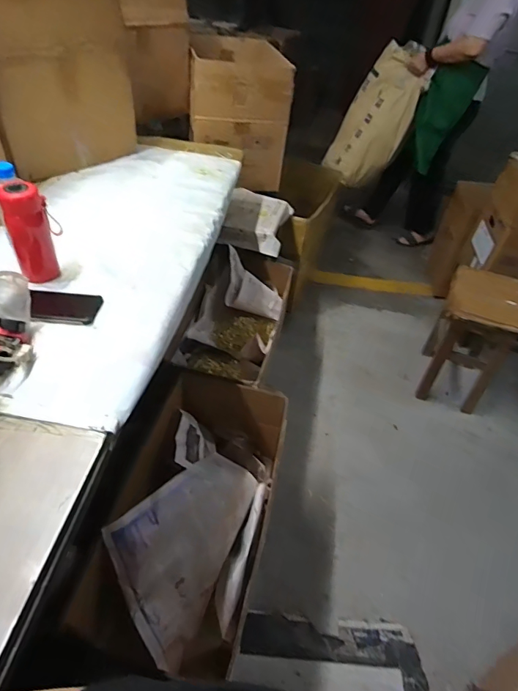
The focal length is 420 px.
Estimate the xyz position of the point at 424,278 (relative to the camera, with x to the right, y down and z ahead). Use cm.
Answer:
(95.1, -38.3, 239.6)

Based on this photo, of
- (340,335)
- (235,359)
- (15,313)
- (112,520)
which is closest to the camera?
(15,313)

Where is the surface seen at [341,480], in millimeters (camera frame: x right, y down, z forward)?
(294, 483, 1491)

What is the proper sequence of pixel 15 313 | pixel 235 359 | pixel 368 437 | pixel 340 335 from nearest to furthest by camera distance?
pixel 15 313 → pixel 235 359 → pixel 368 437 → pixel 340 335

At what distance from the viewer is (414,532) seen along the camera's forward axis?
124.0 centimetres

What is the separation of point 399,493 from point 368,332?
0.999m

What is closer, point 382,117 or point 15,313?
point 15,313

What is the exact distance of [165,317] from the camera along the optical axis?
771 mm

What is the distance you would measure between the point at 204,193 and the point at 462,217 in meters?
1.546

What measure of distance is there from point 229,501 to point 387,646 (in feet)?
1.962

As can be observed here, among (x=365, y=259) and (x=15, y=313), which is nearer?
(x=15, y=313)

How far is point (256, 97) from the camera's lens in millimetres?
1490

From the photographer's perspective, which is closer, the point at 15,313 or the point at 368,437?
the point at 15,313

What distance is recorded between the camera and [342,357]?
2.078 metres

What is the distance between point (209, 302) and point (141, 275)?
566mm

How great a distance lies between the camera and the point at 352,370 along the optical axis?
6.566 ft

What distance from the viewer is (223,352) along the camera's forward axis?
53.61 inches

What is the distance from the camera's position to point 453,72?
2037mm

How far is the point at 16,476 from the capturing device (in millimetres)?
524

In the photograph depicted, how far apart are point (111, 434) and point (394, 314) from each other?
189.9cm

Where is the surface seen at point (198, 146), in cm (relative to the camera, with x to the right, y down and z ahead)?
(-20.8, -68.8, 144.7)

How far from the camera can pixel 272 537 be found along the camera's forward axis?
1.220 meters

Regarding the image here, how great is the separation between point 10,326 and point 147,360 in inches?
8.94
